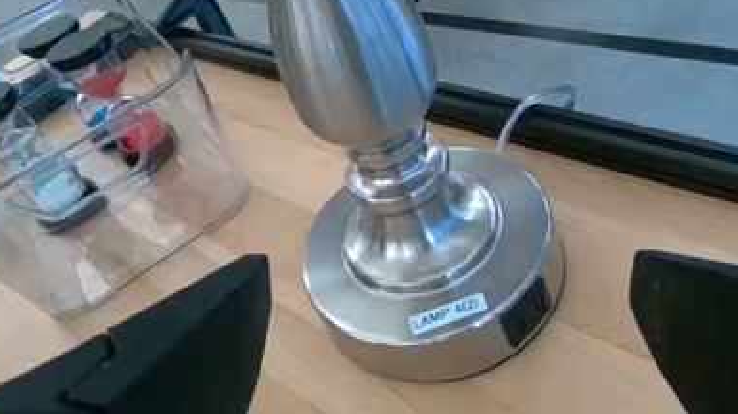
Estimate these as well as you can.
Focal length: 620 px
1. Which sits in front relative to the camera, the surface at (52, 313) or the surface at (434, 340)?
surface at (434, 340)
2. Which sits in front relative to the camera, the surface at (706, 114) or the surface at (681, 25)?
surface at (706, 114)
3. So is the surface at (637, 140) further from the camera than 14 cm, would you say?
yep
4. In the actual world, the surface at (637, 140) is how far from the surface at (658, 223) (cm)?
4.8
